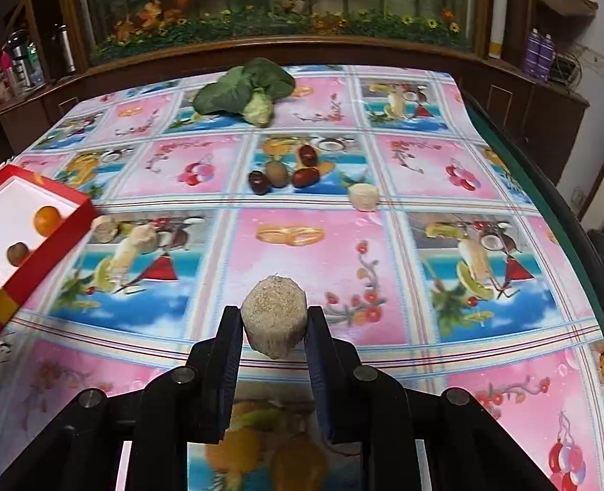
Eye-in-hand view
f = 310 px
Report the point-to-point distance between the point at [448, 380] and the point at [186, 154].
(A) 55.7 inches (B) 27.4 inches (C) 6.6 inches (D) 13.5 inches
D
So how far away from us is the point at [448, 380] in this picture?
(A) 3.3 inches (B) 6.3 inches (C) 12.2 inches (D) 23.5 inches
B
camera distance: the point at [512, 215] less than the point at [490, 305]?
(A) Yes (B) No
B
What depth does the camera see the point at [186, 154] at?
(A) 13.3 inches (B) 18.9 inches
A
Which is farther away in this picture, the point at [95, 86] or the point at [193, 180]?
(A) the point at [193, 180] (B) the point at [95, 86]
B
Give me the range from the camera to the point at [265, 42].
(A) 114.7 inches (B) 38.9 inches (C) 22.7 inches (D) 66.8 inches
B
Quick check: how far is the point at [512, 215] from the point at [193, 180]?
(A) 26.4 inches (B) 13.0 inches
B
